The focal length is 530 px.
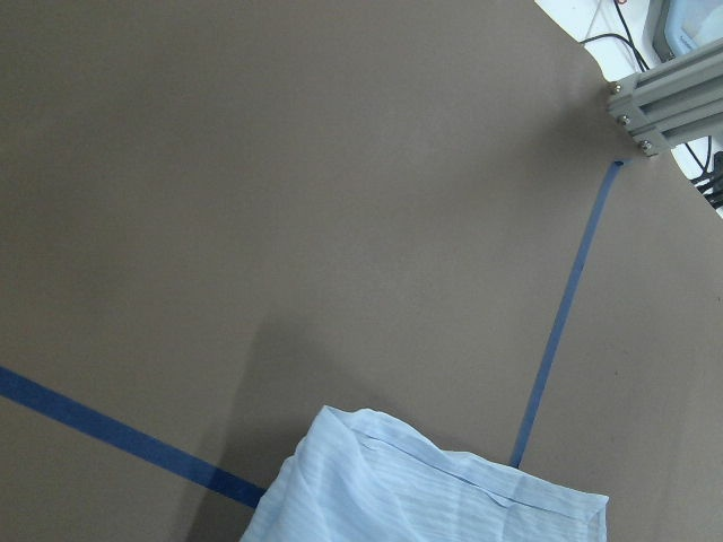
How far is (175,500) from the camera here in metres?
0.239

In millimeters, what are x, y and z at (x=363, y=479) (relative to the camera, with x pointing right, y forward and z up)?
(1, 276, -108)

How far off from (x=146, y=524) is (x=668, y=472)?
15.66 inches

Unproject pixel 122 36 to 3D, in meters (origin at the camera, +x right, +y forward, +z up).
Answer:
(-0.114, 0.249, 0.113)

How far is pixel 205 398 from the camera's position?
0.820 ft

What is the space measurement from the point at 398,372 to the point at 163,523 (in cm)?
14.2

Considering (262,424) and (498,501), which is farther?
(498,501)

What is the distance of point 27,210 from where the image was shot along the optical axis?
8.74 inches

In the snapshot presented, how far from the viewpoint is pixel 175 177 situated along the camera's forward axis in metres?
0.255

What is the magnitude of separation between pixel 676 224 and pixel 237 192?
0.399 m

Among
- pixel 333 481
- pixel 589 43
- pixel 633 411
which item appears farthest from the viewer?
pixel 589 43

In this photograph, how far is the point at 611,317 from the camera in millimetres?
410

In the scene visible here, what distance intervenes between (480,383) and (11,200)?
27.1cm

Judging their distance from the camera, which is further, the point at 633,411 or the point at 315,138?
the point at 633,411

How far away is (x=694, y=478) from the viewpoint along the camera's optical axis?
44.1 centimetres

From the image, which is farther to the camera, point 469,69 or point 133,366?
point 469,69

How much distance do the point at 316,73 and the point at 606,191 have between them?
25.8 centimetres

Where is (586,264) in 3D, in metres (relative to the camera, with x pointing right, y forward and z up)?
(0.172, 0.402, 0.007)

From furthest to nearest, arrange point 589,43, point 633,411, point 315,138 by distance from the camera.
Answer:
1. point 589,43
2. point 633,411
3. point 315,138

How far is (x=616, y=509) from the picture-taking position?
1.273 ft

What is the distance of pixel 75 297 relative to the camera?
0.227m

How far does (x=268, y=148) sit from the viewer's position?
0.921 feet

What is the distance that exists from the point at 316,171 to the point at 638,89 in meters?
0.279
